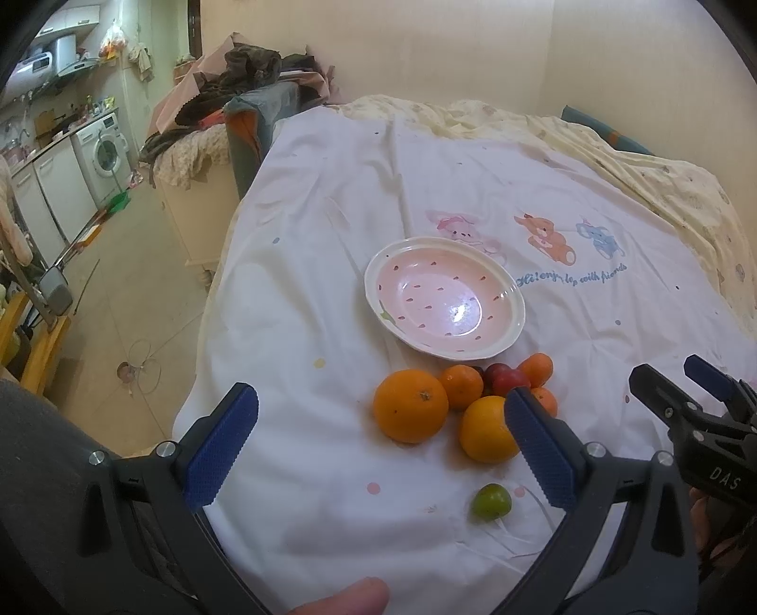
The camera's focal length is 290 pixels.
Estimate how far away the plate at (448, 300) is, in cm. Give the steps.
Actual span ≈ 19.9 cm
Edge pixels: (366, 272), (524, 324)
Apparent span = √((524 − 366)² + (324 − 272)²) = 166 px
Distance from the camera = focal length × actual span ÷ apparent span = 290 × 19.9 ÷ 166 = 34.8 cm
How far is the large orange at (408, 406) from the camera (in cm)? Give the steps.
Actual span ≈ 6.1 cm
Edge pixels: (377, 422), (444, 389)
Apparent span = √((444 − 377)² + (422 − 389)²) = 75 px
Distance from the camera = focal length × actual span ÷ apparent span = 290 × 6.1 ÷ 75 = 23.6 cm
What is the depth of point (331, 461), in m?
0.201
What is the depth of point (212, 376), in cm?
25.4
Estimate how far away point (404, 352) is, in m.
0.294
